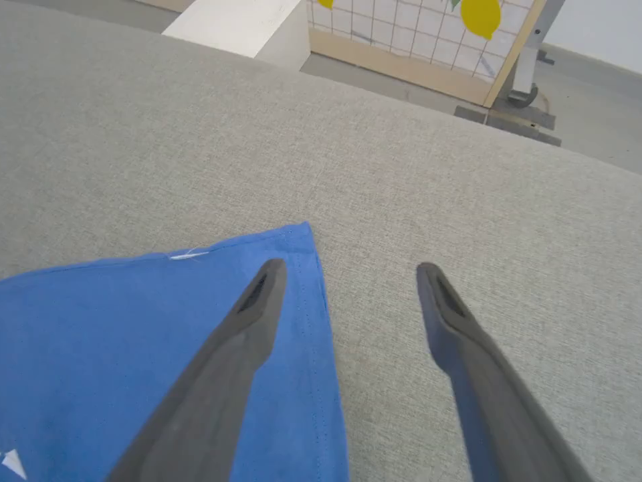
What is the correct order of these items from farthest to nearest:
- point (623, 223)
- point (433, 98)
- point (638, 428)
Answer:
point (433, 98), point (623, 223), point (638, 428)

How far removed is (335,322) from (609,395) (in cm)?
18.4

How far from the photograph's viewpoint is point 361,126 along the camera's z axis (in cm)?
29.1

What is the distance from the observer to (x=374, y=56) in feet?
2.529

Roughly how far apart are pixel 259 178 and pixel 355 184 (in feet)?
0.251

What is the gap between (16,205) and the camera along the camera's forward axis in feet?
0.849

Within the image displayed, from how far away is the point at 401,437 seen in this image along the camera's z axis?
0.626 feet

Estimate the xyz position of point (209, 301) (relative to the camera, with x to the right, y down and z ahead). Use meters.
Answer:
(-0.073, 0.040, 0.221)

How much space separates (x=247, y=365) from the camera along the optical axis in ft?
0.263

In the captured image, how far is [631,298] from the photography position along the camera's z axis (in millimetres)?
225

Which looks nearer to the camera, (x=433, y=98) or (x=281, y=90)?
(x=281, y=90)

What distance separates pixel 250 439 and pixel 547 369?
189 mm

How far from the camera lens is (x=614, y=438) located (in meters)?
0.189

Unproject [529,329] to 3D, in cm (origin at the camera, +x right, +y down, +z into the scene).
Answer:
(14.1, 6.0, 21.5)

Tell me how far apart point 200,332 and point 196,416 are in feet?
0.537

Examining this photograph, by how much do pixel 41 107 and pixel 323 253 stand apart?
293 millimetres

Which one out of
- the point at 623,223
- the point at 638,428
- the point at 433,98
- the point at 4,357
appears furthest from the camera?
the point at 433,98

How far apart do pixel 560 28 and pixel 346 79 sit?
497mm

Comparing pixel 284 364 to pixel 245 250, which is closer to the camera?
pixel 284 364

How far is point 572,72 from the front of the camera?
0.769 metres

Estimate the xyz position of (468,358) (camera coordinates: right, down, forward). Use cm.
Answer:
(3.5, 2.8, 7.6)

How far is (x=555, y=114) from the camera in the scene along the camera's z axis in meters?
0.745
